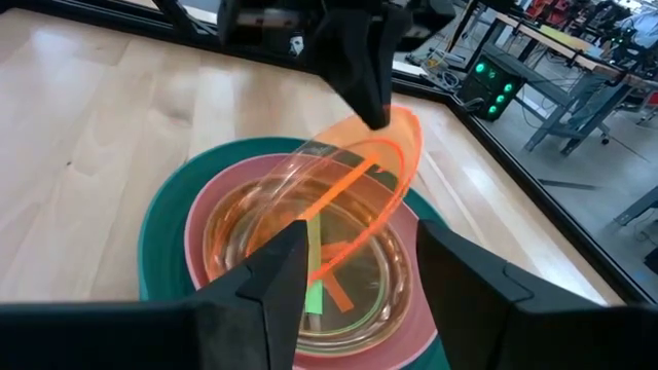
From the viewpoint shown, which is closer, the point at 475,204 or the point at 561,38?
the point at 475,204

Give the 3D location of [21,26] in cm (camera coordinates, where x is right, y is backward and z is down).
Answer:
(-37.1, -39.9, -19.3)

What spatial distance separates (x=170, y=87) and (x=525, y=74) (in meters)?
3.68

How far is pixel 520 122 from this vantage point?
12.074ft

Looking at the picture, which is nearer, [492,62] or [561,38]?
[561,38]

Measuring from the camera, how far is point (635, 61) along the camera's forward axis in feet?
9.60

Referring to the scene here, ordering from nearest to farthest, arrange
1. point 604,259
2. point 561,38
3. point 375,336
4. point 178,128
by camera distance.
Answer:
point 375,336 < point 178,128 < point 604,259 < point 561,38

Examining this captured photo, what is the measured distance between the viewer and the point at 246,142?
29.9 cm

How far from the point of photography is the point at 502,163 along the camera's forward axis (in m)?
0.55

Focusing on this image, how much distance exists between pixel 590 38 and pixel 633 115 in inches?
70.45

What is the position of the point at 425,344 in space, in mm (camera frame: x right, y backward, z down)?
(58, -204, 97)

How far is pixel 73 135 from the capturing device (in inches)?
11.70

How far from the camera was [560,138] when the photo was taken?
3683 mm

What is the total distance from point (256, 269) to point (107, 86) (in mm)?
395

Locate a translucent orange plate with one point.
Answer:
(354, 190)

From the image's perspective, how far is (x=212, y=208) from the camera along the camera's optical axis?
241 mm

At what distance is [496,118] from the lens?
351.9 centimetres

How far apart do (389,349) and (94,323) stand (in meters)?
0.19
